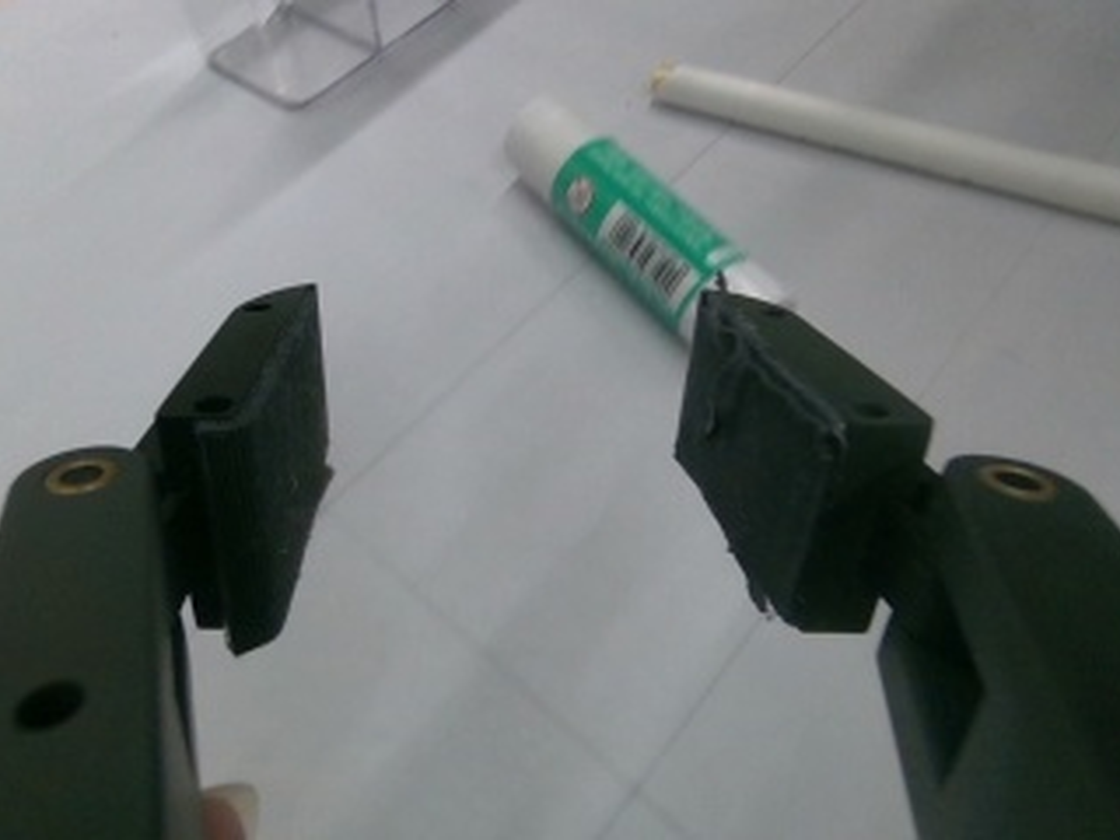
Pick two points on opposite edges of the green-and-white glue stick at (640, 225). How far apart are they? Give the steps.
Actual span ~ 2.5 cm
Endpoints: (606, 264), (671, 191)
Span in pixels = sqrt((671 - 606)**2 + (264 - 191)**2) = 98 px
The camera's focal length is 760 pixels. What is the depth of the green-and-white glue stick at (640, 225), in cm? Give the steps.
Distance from the camera = focal length * actual span / span in pixels = 760 * 2.5 / 98 = 19.4 cm
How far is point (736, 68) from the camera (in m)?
0.260
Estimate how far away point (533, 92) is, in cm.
26.3
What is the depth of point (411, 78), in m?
0.273
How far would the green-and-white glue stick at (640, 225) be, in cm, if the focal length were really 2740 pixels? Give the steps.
Distance from the camera = focal length * actual span / span in pixels = 2740 * 2.5 / 98 = 69.9 cm
